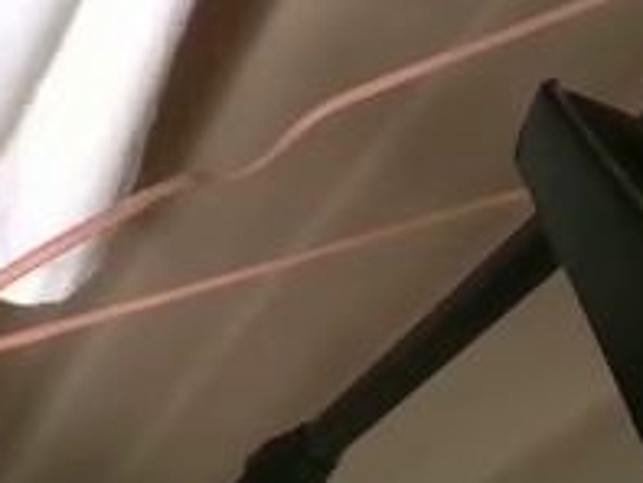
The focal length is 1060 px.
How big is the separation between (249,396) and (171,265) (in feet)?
0.510

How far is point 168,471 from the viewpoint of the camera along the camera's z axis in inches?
42.59

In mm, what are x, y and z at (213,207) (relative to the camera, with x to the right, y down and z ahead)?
(-79, -25, 795)

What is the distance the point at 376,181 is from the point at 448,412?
169mm

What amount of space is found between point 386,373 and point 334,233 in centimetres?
36.4

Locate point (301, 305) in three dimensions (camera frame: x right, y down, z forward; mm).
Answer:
(-18, 49, 865)

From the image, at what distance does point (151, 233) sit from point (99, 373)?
0.680 feet

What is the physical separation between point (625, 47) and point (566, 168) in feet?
1.541

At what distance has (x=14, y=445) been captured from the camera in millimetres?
1172

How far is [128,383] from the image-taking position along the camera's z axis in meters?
0.997

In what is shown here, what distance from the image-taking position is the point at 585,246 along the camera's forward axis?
0.478 ft

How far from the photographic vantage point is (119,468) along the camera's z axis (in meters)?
1.151

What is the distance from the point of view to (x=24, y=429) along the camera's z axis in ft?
3.685

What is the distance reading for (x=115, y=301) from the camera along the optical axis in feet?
2.924

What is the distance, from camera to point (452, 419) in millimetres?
799

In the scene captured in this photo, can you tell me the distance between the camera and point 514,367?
0.746 meters

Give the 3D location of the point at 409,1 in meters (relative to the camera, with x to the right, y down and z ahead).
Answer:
(0.051, -0.144, 0.662)
